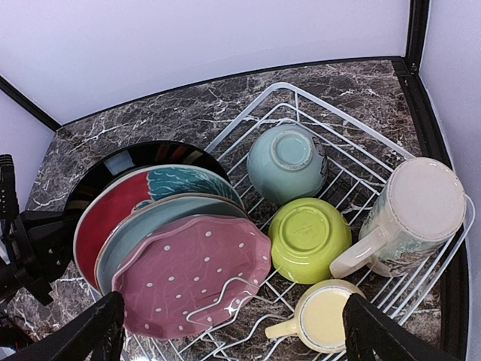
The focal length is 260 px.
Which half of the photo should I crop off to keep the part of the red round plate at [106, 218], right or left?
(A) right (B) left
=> (A) right
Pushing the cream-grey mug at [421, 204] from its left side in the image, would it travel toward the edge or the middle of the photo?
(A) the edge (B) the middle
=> (A) the edge
